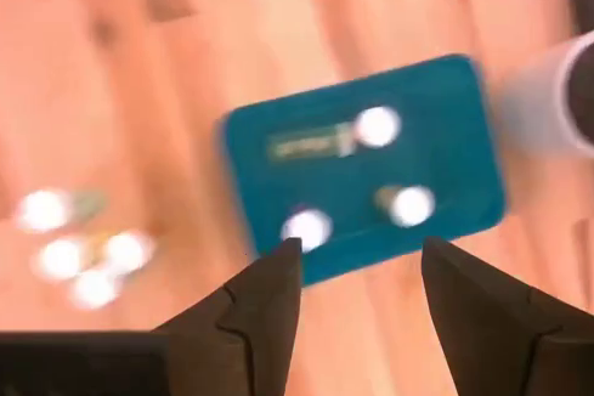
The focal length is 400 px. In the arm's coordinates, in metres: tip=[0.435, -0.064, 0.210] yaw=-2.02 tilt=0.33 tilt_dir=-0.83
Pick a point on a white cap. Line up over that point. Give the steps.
White cap: at (309, 225)
Going straight down, the gripper lands at: (310, 195)
Gap right in the picture ≈ -0.003 m
Gap up in the picture ≈ -0.018 m
Picture right, in the arm's axes = (cos(yaw), sin(yaw)) = (cos(-2.02), sin(-2.02)) = (-0.434, -0.901)
Picture up, in the arm's axes = (-sin(yaw), cos(yaw)) = (0.901, -0.434)
Move = gap right × picture right + gap up × picture up = -0.003 × (-0.434, -0.901) + (-0.018) × (0.901, -0.434) = (-0.015, 0.011) m
New position = tip + move = (0.435, -0.064) + (-0.015, 0.011) = (0.420, -0.053) m
Distance to move = √((-0.015)² + 0.011²) = 0.019 m
Lined up already (within 0.02 m)? 0.019 < 0.02, so yes
